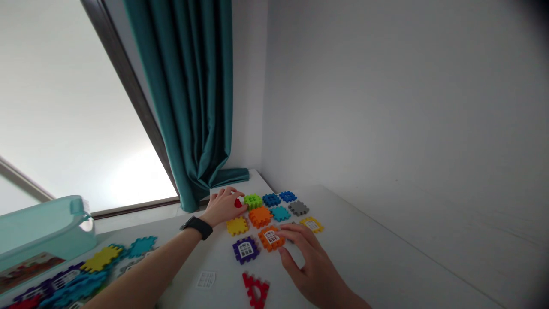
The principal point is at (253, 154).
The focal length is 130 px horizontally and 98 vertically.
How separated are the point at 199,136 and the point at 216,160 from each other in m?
0.330

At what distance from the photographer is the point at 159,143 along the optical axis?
84.9 cm

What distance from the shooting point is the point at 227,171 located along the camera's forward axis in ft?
3.736

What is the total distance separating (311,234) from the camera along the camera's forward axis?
0.243 m

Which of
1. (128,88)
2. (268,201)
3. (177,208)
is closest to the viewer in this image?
(268,201)

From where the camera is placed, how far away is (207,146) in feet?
2.540

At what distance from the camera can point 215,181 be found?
1.010m

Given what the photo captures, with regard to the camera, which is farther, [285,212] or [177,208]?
[177,208]

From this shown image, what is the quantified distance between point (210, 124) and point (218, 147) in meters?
0.289

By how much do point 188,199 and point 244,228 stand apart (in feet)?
2.732

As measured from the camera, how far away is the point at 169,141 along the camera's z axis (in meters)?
0.703

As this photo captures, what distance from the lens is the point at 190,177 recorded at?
36.22 inches

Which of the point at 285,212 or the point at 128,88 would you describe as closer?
the point at 285,212

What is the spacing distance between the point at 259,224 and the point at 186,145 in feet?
2.086

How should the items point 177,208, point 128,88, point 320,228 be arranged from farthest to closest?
1. point 177,208
2. point 128,88
3. point 320,228

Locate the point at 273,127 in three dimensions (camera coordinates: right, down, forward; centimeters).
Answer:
(15.9, -28.7, 108.0)

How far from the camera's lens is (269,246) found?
0.316 m

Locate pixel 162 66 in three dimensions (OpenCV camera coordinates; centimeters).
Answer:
(-35.7, -45.4, 52.4)

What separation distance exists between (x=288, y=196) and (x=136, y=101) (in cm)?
93.8

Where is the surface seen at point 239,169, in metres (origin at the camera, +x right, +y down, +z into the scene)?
(-0.125, 0.182, 1.151)

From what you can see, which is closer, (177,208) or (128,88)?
(128,88)

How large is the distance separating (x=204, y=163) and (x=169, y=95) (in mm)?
490

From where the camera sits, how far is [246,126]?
1018mm
